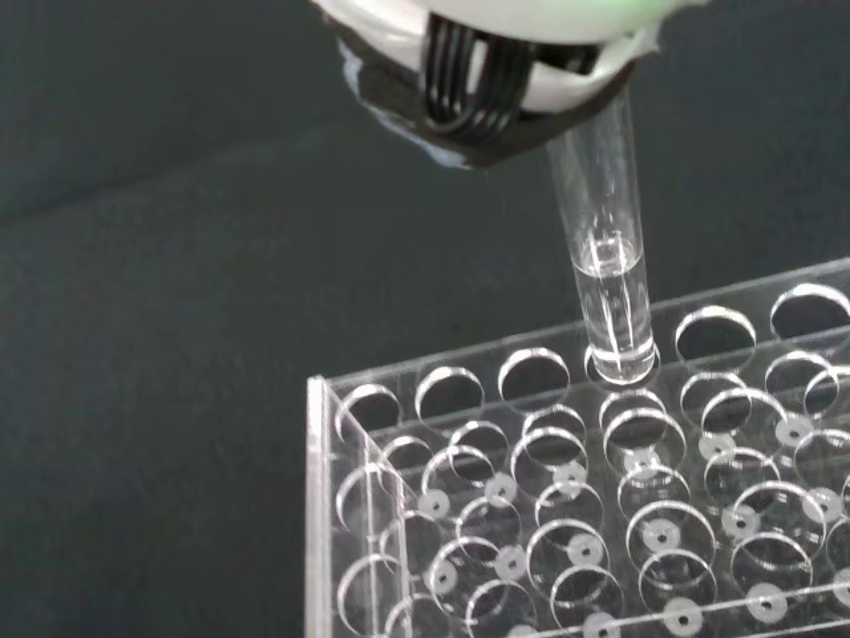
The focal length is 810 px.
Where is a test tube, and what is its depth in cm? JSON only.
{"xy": [604, 253], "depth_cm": 17.3}
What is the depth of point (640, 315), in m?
0.197
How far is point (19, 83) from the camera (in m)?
0.531
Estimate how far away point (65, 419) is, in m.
0.358
